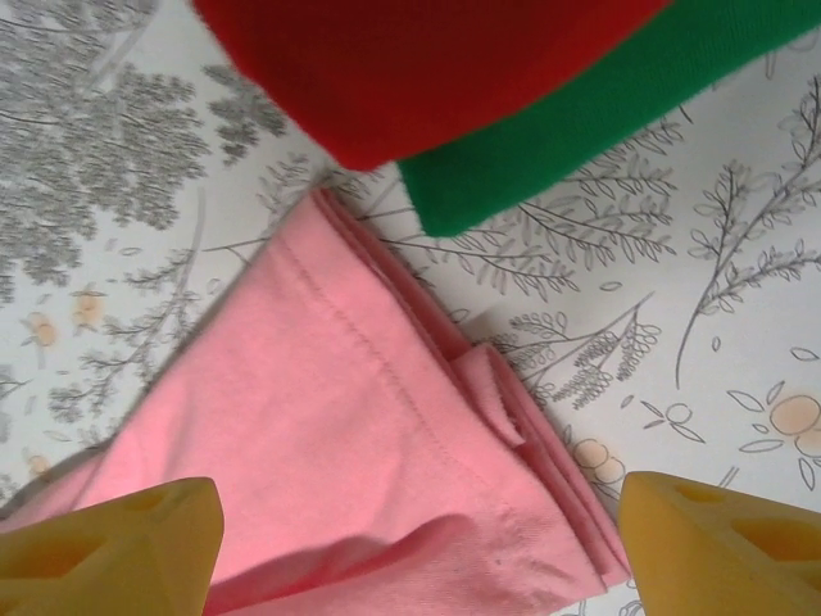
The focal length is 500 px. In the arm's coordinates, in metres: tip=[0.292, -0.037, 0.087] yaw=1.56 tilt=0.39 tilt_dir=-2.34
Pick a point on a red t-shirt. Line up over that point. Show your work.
Red t-shirt: at (423, 64)
Going straight down, the gripper lands at: (474, 396)
Gap right in the image ~ 0.005 m (as if seen from straight overhead; perspective puts the point's pixel left of the landing spot)
Gap up in the image ~ 0.073 m
Image right, in the arm's axes = (cos(yaw), sin(yaw)) = (cos(1.56), sin(1.56)) = (0.011, 1.000)
Image up, in the arm's axes = (-sin(yaw), cos(yaw)) = (-1.000, 0.011)
Move = gap right * image right + gap up * image up = 0.005 * (0.011, 1.000) + 0.073 * (-1.000, 0.011) = (-0.073, 0.006) m
New position = tip + move = (0.292, -0.037) + (-0.073, 0.006) = (0.219, -0.031) m
Length of the move = sqrt((-0.073)**2 + 0.006**2) = 0.073 m
Lined up before moving (within 0.02 m)? 0.073 >= 0.02, so no
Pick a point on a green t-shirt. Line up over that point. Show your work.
Green t-shirt: at (603, 103)
Going straight down, the gripper lands at: (474, 396)
Gap right in the image ~ 0.031 m
Gap up in the image ~ 0.072 m
Image right, in the arm's axes = (cos(yaw), sin(yaw)) = (cos(1.56), sin(1.56)) = (0.011, 1.000)
Image up, in the arm's axes = (-sin(yaw), cos(yaw)) = (-1.000, 0.011)
Move = gap right * image right + gap up * image up = 0.031 * (0.011, 1.000) + 0.072 * (-1.000, 0.011) = (-0.072, 0.032) m
New position = tip + move = (0.292, -0.037) + (-0.072, 0.032) = (0.220, -0.005) m
Length of the move = sqrt((-0.072)**2 + 0.032**2) = 0.079 m
Lined up before moving (within 0.02 m)? 0.079 >= 0.02, so no
